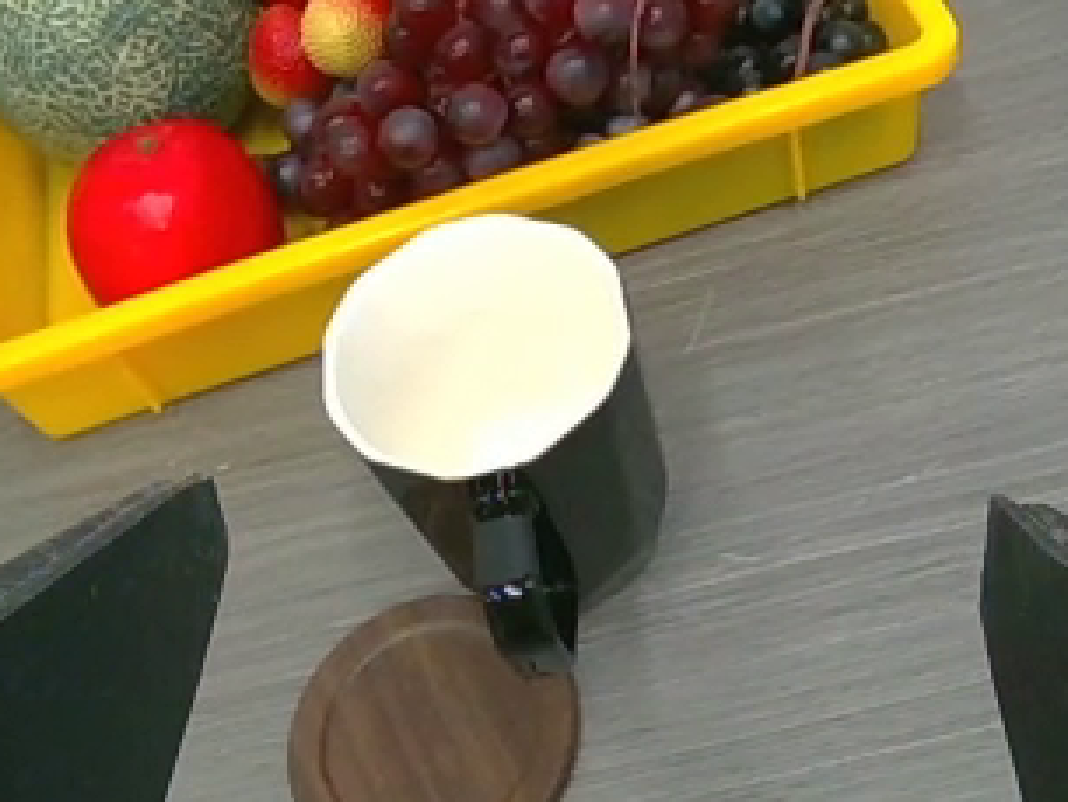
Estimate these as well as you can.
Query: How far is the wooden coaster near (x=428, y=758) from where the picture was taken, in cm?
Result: about 40.6 cm
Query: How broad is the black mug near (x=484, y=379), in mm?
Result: about 72 mm
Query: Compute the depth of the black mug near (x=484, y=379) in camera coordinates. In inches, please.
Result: about 14.5 in
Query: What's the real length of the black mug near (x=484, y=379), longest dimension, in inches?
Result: about 4.5 in
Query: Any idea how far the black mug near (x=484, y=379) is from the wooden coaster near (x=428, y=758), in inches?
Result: about 4.8 in
